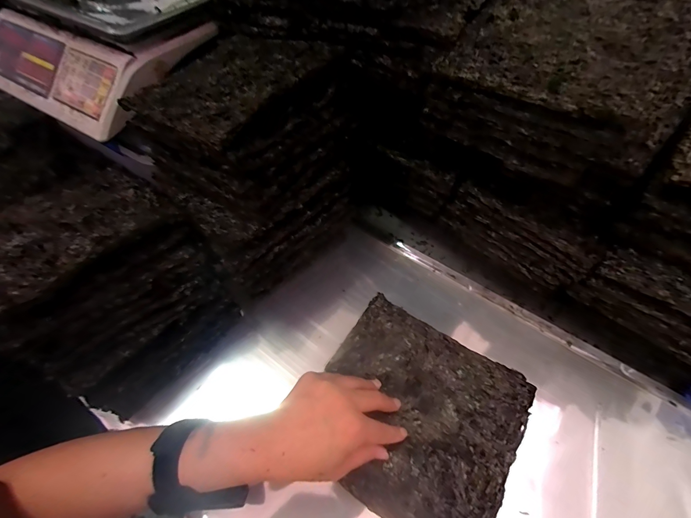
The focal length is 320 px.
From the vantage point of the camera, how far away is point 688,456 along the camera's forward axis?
0.374m

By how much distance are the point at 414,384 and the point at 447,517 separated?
0.114 meters

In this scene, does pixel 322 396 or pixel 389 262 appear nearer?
pixel 322 396

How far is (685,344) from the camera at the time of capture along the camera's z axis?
337 mm

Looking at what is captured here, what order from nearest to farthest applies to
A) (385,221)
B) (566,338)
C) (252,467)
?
(252,467) < (566,338) < (385,221)

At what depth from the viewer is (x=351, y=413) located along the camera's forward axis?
279mm

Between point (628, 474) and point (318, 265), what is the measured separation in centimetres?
48.2

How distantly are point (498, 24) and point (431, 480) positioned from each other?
449 millimetres

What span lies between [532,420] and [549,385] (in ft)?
0.182

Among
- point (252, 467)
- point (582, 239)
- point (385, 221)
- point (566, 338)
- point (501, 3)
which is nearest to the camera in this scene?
point (252, 467)

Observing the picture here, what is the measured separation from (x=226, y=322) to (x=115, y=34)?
39.7 cm

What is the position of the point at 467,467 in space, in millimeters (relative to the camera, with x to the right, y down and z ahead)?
(114, 195, 300)

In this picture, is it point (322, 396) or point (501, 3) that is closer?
point (322, 396)

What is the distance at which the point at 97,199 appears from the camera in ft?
1.261

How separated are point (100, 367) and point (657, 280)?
0.594 metres

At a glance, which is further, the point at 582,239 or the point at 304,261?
the point at 304,261

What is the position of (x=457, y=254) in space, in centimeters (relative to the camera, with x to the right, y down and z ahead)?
(19.2, -0.8, 54.8)

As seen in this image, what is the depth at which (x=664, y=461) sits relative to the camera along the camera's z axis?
1.249ft

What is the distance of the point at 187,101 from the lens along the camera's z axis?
333 millimetres

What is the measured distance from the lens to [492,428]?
0.314m

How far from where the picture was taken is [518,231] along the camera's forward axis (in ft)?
1.334

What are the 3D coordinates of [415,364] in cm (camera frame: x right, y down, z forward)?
(7.9, 11.8, 35.7)

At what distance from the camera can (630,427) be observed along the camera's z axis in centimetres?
40.4
